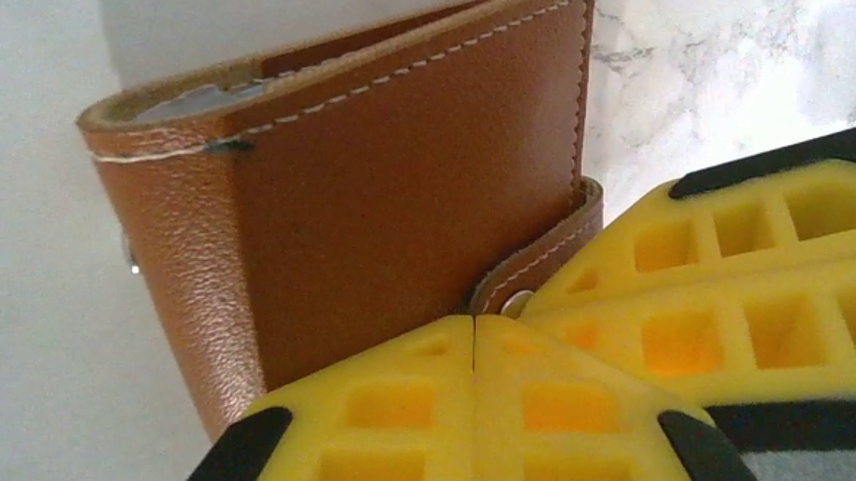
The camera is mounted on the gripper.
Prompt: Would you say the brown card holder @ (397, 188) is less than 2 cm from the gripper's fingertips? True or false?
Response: False

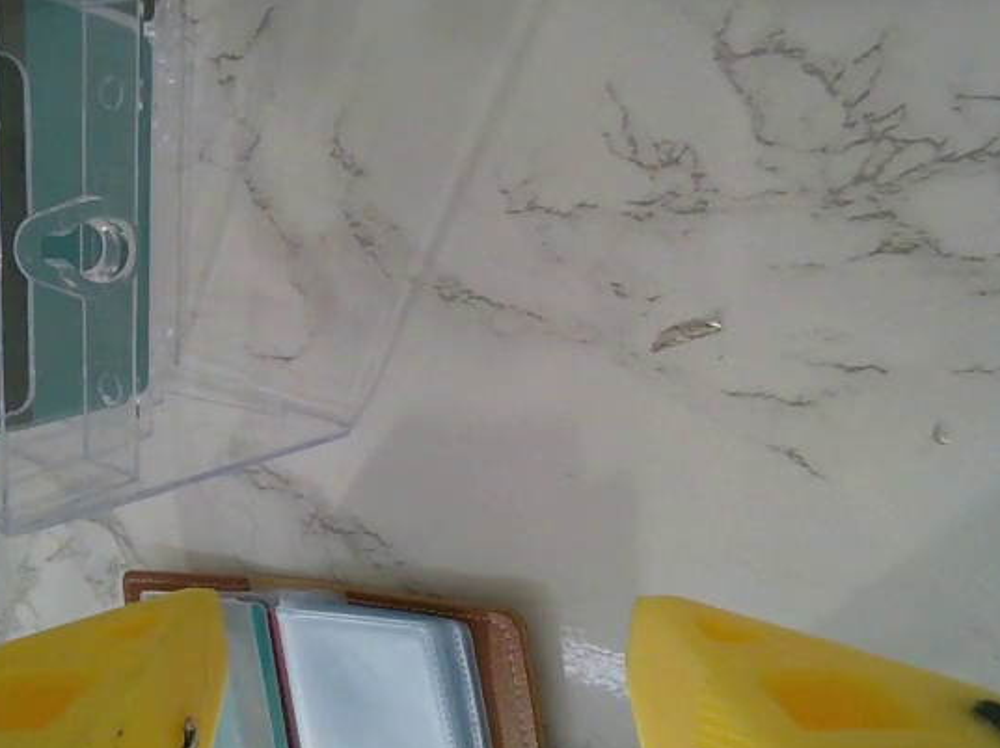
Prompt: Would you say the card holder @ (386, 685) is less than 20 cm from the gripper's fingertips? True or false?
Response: True

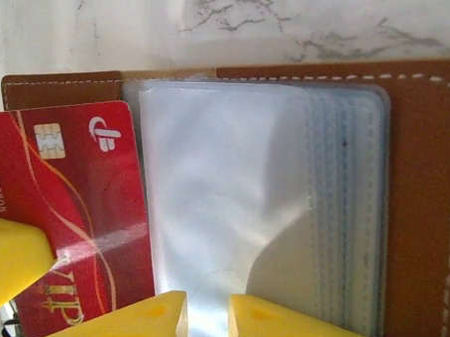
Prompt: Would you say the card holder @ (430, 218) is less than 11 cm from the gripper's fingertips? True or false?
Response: True

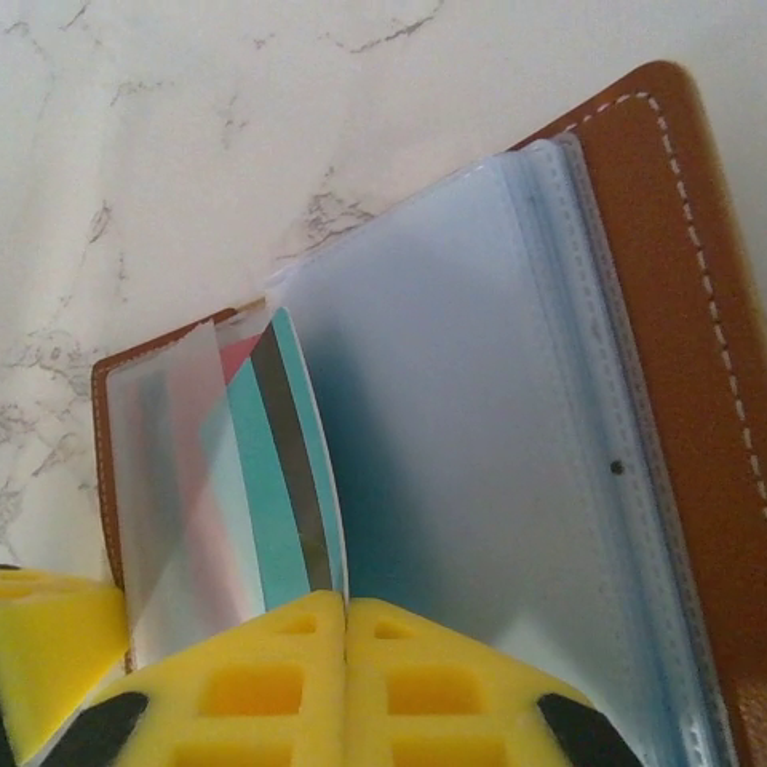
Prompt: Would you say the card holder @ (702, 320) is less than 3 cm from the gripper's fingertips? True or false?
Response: False

